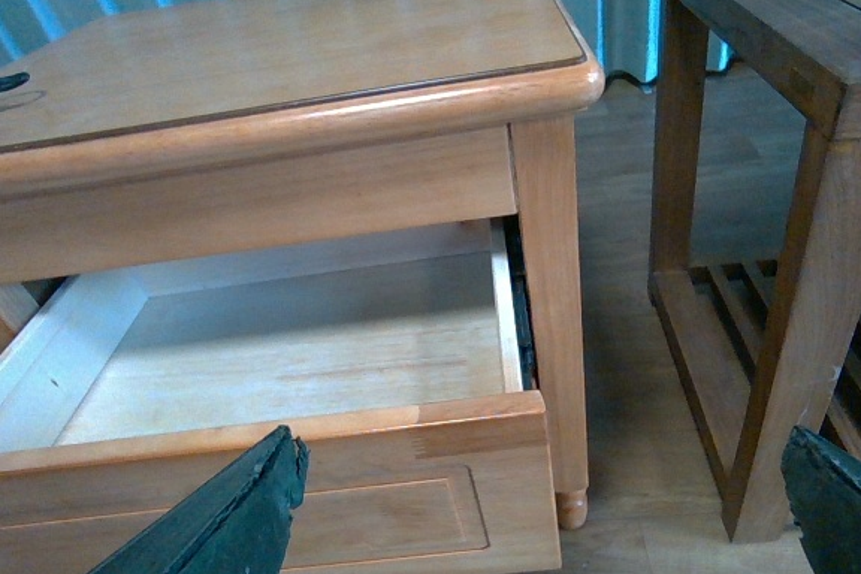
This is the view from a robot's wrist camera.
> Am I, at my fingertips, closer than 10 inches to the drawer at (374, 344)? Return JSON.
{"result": false}
